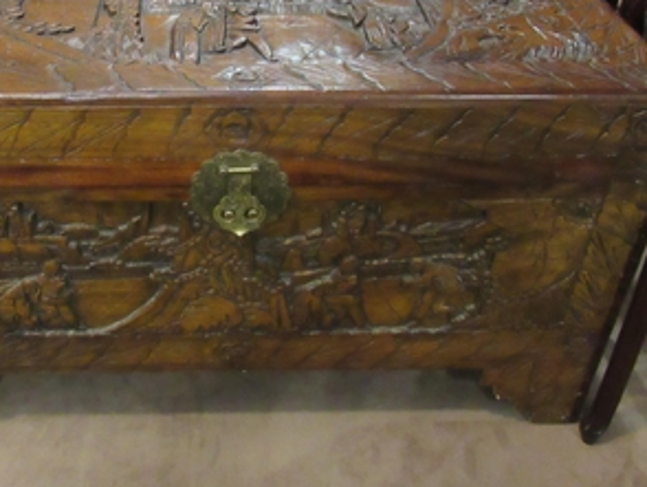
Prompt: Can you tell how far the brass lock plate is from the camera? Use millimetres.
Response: 1080 millimetres.

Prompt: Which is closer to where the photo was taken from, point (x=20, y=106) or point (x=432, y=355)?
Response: Point (x=20, y=106).

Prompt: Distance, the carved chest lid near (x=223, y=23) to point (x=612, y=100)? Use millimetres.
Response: 462 millimetres.

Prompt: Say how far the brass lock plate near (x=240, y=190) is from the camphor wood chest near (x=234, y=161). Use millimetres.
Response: 36 millimetres.

